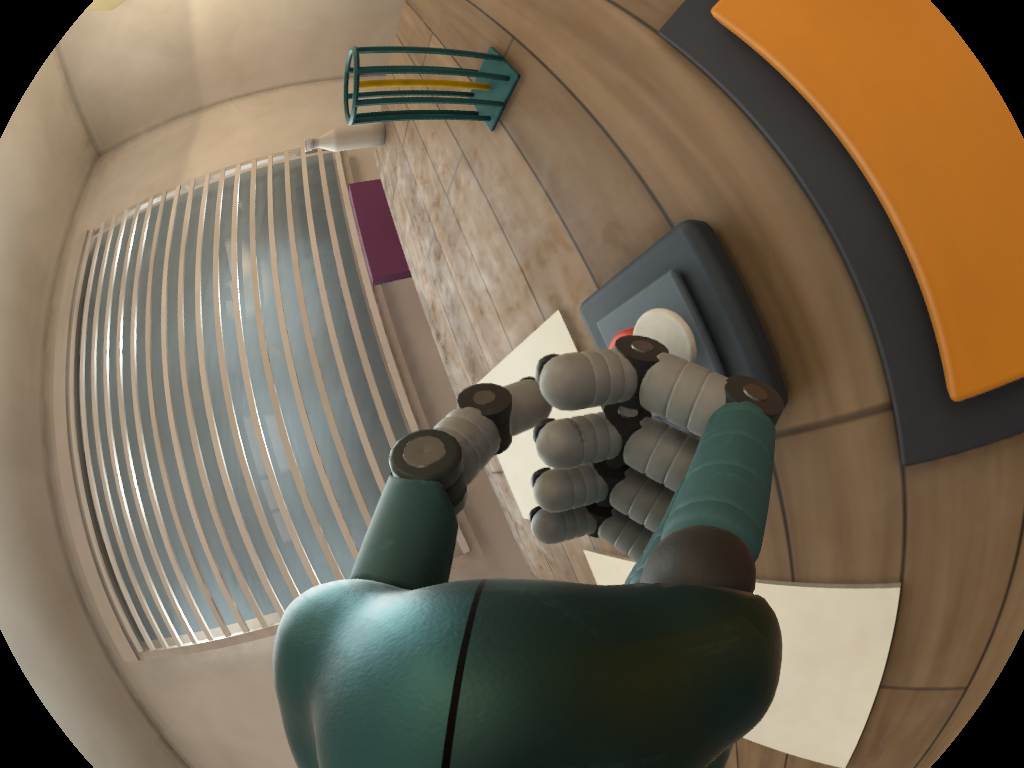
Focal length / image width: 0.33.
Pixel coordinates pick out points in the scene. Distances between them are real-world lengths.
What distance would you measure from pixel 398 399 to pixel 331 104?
6.769 ft

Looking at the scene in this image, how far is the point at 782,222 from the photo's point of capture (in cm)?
11.5

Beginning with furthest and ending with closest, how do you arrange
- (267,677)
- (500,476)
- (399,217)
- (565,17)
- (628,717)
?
1. (267,677)
2. (399,217)
3. (500,476)
4. (565,17)
5. (628,717)

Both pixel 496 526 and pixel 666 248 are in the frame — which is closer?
pixel 666 248

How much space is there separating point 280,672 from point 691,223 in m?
0.20

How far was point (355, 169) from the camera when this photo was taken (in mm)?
1446

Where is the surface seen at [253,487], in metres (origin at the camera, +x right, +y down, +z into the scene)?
(-0.837, 0.335, 0.853)

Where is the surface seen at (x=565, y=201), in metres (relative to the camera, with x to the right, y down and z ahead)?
(0.042, -0.142, 0.238)

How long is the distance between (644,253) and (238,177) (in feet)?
6.11

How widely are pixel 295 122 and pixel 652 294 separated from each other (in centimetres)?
243.0

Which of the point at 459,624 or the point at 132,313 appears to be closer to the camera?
the point at 459,624

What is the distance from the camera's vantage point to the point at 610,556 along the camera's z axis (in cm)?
32.7

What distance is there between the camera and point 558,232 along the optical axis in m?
0.26

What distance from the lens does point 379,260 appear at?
0.88m

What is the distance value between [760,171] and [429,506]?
0.653 feet

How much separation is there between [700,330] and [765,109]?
11.8 centimetres

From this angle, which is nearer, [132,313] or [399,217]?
[399,217]

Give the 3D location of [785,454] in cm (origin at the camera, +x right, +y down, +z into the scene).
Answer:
(15.4, 4.0, 14.6)

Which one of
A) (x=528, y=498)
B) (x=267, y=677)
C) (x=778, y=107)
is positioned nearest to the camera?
(x=778, y=107)

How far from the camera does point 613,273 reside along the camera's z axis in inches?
8.85

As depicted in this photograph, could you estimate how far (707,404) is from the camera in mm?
74

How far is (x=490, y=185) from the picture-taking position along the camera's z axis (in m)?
0.32

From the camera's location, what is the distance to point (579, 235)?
240mm
